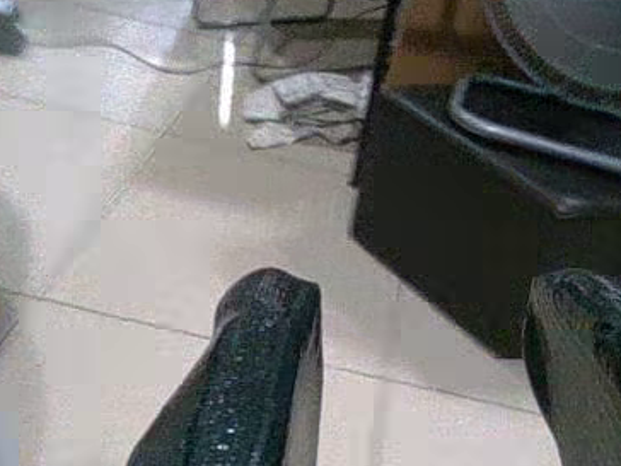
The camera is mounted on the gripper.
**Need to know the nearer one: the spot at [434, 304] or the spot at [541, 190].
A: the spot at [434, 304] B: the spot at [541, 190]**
B

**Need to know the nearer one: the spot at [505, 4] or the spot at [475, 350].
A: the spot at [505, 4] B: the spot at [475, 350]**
A

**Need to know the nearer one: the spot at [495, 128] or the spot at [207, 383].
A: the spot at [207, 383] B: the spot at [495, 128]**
A

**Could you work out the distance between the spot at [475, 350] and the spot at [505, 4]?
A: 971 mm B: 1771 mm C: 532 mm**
C

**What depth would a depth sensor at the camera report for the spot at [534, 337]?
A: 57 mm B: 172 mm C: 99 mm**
C

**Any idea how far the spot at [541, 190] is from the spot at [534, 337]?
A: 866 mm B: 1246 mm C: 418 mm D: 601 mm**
A

